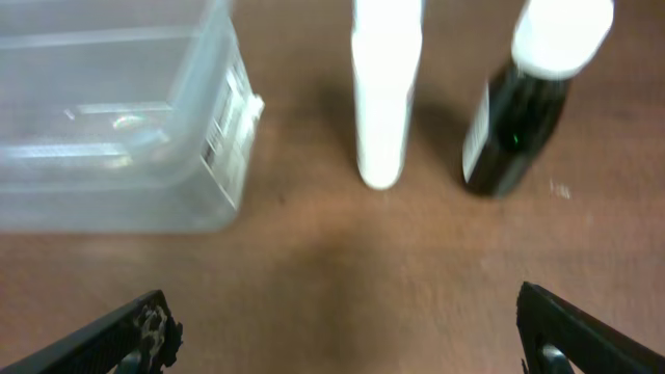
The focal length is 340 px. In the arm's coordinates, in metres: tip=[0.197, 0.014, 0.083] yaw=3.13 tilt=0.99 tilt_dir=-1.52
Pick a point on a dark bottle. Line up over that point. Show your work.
Dark bottle: at (562, 29)
Going straight down, the gripper lands at: (348, 349)
Gap right in the image ≈ 0.086 m
Gap up in the image ≈ 0.093 m
Image right, in the arm's axes = (cos(yaw), sin(yaw)) = (cos(3.13), sin(3.13)) = (-1.000, 0.012)
Image up, in the arm's axes = (-sin(yaw), cos(yaw)) = (-0.012, -1.000)
Move = gap right · image right + gap up · image up = 0.086 · (-1.000, 0.012) + 0.093 · (-0.012, -1.000) = (-0.087, -0.092) m
Goal = tip + move = (0.197, 0.014) + (-0.087, -0.092) = (0.110, -0.078) m
Length of the move = √((-0.087)² + (-0.092)²) = 0.127 m
Already lined up (within 0.02 m)? 0.127 ≥ 0.02, so no
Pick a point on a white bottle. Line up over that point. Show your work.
White bottle: at (387, 36)
Going straight down, the gripper lands at: (348, 349)
Gap right in the image ≈ 0.025 m
Gap up in the image ≈ 0.108 m
Image right, in the arm's axes = (cos(yaw), sin(yaw)) = (cos(3.13), sin(3.13)) = (-1.000, 0.012)
Image up, in the arm's axes = (-sin(yaw), cos(yaw)) = (-0.012, -1.000)
Move = gap right · image right + gap up · image up = 0.025 · (-1.000, 0.012) + 0.108 · (-0.012, -1.000) = (-0.026, -0.108) m
Goal = tip + move = (0.197, 0.014) + (-0.026, -0.108) = (0.171, -0.094) m
Length of the move = √((-0.026)² + (-0.108)²) = 0.111 m
Already lined up (within 0.02 m)? 0.111 ≥ 0.02, so no
